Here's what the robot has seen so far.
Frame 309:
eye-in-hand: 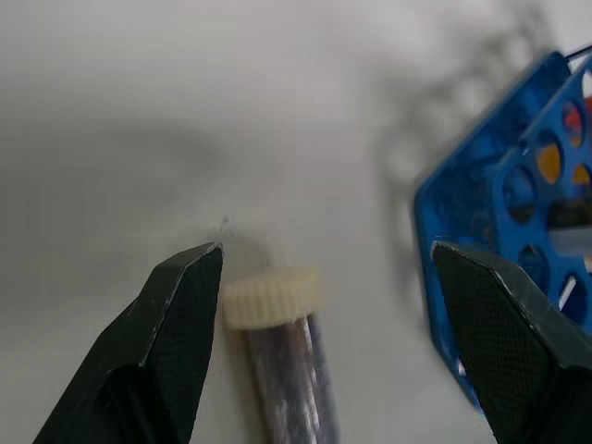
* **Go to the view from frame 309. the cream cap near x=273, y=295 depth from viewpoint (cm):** 12.8
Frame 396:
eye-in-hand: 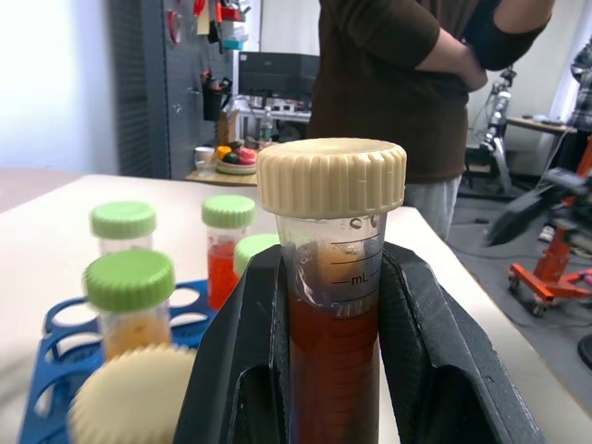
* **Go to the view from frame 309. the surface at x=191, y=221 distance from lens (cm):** 13.9
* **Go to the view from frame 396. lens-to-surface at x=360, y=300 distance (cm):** 7.9
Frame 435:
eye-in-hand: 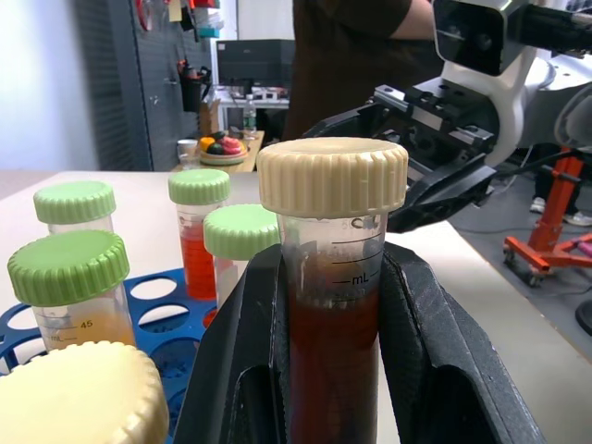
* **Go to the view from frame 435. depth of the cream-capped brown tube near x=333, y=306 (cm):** 7.9
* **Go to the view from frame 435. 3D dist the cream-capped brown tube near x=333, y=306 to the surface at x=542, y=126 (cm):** 25.7
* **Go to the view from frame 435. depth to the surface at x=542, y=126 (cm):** 25.5
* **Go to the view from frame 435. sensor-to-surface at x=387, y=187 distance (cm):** 7.1
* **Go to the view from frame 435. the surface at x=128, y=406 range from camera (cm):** 6.9
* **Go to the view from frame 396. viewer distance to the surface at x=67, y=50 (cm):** 90.9
